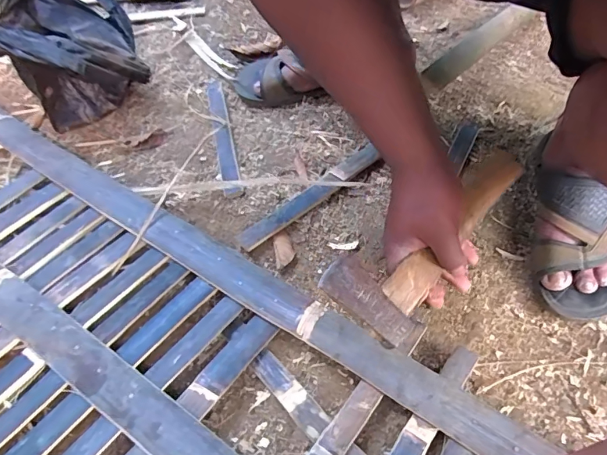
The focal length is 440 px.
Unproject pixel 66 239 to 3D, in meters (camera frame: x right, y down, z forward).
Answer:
(-0.268, 0.017, 0.538)

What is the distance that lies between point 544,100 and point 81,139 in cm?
67.4

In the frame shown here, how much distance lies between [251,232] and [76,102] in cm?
36.1

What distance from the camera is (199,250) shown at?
0.493 metres

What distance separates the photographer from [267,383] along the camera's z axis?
0.412 m

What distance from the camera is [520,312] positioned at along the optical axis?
0.445 metres

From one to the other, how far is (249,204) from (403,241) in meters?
0.236

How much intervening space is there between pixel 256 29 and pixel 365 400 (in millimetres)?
693

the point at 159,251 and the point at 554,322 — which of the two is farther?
the point at 159,251

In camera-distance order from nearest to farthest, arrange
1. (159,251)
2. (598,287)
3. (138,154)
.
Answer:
1. (598,287)
2. (159,251)
3. (138,154)

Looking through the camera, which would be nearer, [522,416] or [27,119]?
[522,416]

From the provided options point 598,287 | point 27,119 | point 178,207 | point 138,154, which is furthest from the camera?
point 27,119

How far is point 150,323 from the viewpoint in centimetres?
45.5

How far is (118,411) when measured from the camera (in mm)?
383

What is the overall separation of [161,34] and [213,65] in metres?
0.129

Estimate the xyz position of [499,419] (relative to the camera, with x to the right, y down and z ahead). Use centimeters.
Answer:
(17.0, 16.7, 34.8)

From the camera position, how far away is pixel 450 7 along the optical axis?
809 mm

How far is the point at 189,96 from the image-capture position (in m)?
0.708

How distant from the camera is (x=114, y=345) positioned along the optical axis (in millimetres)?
442

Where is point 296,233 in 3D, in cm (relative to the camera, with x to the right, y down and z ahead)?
(-0.5, 1.0, 53.4)

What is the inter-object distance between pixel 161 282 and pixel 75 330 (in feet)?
0.296

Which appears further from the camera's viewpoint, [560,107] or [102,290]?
[560,107]

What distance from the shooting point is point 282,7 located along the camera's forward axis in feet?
1.114
